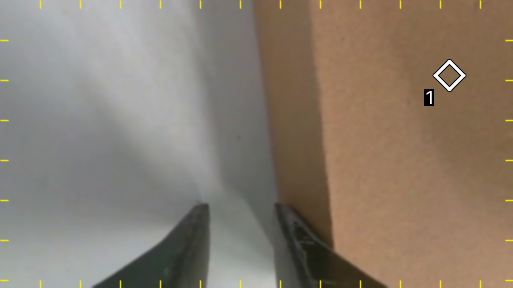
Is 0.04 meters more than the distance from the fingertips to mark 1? No
